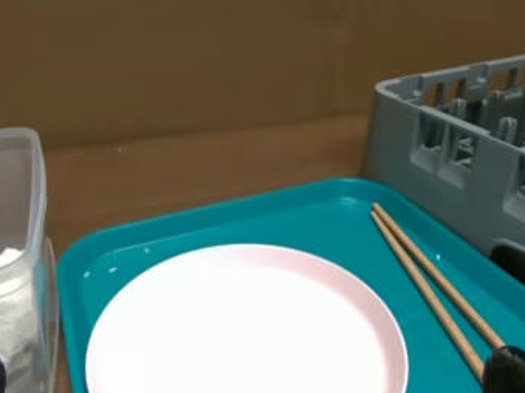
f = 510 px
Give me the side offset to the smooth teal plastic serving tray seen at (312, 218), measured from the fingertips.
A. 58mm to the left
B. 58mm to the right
B
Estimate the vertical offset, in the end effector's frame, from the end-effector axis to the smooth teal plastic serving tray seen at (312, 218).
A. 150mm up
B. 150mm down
B
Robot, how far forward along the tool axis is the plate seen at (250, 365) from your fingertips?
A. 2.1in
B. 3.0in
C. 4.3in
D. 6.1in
D
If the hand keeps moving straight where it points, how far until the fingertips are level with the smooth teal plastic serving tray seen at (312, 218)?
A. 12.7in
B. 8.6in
A
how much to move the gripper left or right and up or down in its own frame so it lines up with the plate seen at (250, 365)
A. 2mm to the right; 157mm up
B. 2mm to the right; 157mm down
B
